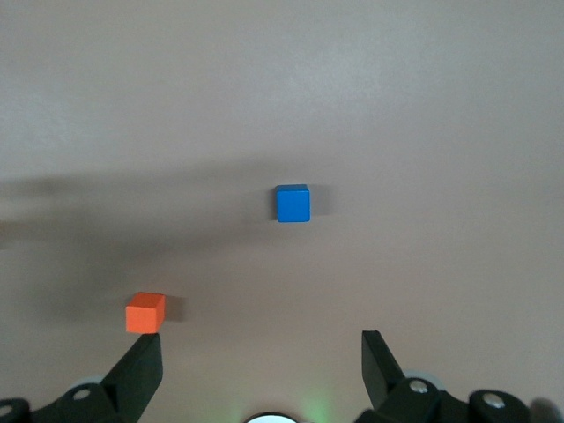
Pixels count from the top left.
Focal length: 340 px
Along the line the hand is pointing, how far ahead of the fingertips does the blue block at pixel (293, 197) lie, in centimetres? 35.4 centimetres.
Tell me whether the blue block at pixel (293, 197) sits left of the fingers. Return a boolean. False
